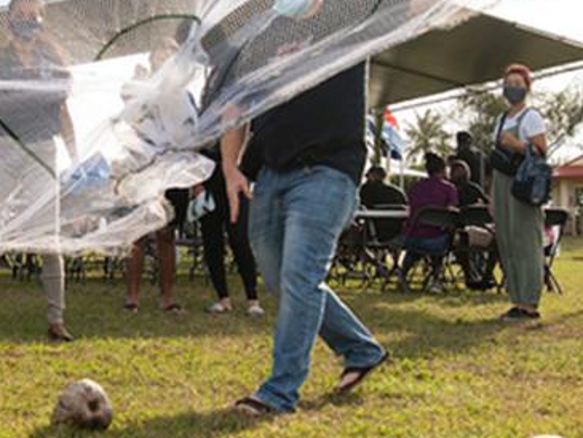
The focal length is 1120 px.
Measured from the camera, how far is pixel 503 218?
8.57 metres

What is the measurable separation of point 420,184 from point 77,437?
24.6ft

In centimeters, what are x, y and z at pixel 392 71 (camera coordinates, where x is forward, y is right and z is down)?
(1588, 143, -210)

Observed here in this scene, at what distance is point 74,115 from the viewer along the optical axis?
4589mm

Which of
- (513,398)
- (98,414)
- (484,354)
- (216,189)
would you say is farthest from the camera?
(216,189)

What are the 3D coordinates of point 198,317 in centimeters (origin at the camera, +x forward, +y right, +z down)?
(822, -68, 71)

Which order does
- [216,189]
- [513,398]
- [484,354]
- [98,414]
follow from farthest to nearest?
[216,189], [484,354], [513,398], [98,414]

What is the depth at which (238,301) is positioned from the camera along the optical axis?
961cm

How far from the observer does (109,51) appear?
14.9ft

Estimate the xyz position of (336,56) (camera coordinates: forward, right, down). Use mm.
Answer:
(4423, 177, -644)

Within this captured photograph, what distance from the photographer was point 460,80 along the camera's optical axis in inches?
645

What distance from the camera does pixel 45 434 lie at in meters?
4.15

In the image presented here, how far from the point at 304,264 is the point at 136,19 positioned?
3.97 feet

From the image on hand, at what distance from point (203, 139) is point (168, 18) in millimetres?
518

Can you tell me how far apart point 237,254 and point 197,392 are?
371cm

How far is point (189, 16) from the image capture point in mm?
4482

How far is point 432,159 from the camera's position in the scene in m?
11.3

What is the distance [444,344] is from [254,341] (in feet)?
3.82

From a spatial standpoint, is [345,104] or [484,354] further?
[484,354]

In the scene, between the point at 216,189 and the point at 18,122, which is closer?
the point at 18,122

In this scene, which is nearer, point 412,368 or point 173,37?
point 173,37

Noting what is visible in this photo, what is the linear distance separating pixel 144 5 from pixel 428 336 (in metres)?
3.59

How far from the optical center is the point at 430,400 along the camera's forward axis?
5.03 meters
